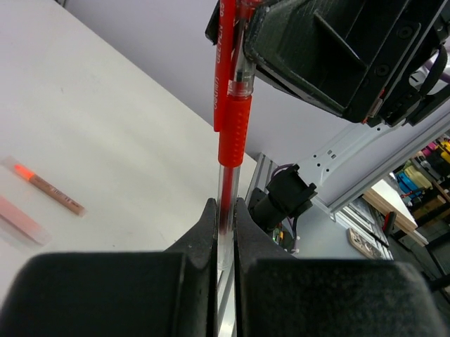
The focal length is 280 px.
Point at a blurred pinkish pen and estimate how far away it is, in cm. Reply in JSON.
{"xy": [17, 223], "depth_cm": 31.2}
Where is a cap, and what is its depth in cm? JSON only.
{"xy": [226, 57], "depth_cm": 8.4}
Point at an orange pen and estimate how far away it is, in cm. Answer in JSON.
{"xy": [51, 187], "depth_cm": 36.0}
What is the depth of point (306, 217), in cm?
76.6
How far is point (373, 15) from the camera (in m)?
0.12
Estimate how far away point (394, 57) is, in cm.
12.5
